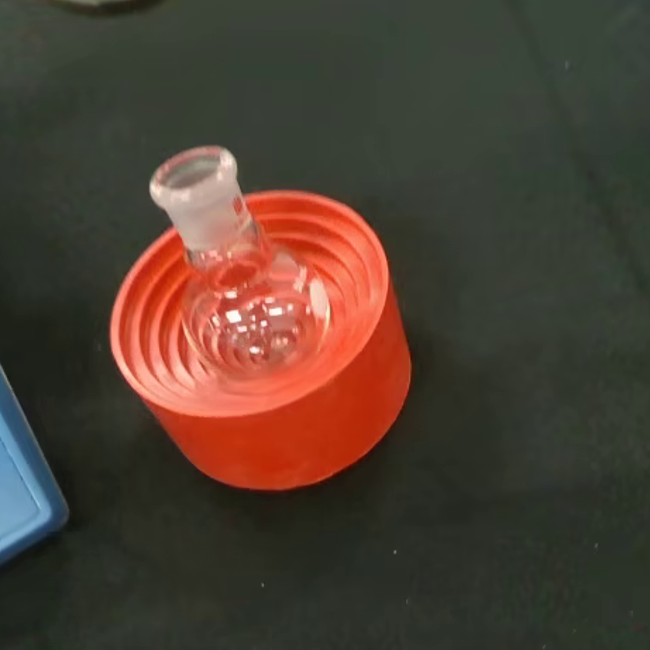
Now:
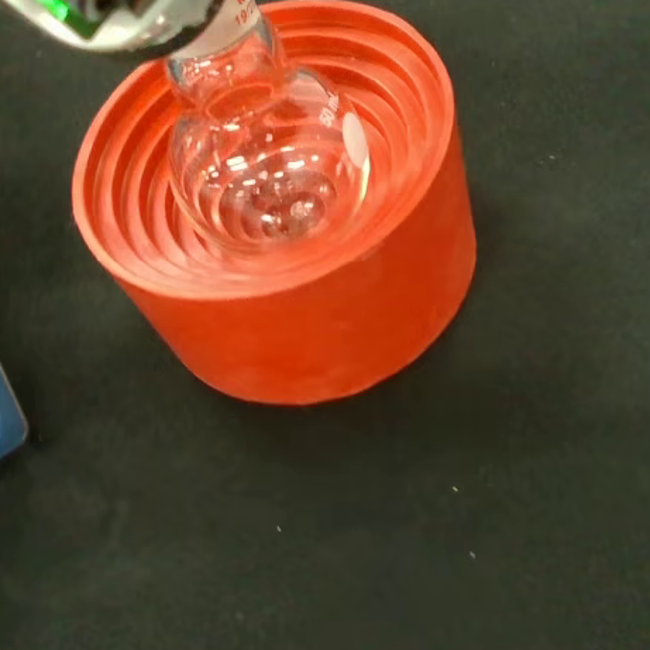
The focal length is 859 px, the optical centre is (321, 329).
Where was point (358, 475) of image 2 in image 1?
[323, 544]
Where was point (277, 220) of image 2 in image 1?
[260, 351]
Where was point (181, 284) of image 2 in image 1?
[191, 404]
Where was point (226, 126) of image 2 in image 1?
[226, 293]
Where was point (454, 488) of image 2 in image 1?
[395, 551]
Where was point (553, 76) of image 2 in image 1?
[467, 237]
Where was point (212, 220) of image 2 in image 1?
[212, 352]
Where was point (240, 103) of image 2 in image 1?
[236, 277]
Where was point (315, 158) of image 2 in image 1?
[289, 308]
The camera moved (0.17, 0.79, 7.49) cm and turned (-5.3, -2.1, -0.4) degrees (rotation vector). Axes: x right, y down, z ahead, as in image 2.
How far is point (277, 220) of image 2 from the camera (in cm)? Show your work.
In image 1: (260, 351)
Lens distortion: small
Without the rotation = (260, 351) rotated by (5.3, 2.1, 0.4) degrees = (292, 271)
Shift in y = 271 − 220 = 51 px
Pixels from centre = 271 − 329 = -58 px
Depth = (focal length × move down − pixels from centre × move ahead) / shift = (859 × 0.79 − (-58) × 7.49) / 51 = (678.61 − (-434.42)) / 51 = 1113.03 / 51 = 21.8 cm
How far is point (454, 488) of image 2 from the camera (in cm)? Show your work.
In image 1: (395, 551)
Lens distortion: small
Without the rotation = (395, 551) rotated by (5.3, 2.1, 0.4) degrees = (424, 469)
Shift in x = 424 − 454 = -30 px
Pixels from centre = 424 − 321 = 103 px
Depth = (focal length × move right − pixels from centre × move ahead) / shift = (859 × 0.17 − 103 × 7.49) / (-30) = (146.03 − 771.47) / (-30) = -625.44 / (-30) = 20.8 cm
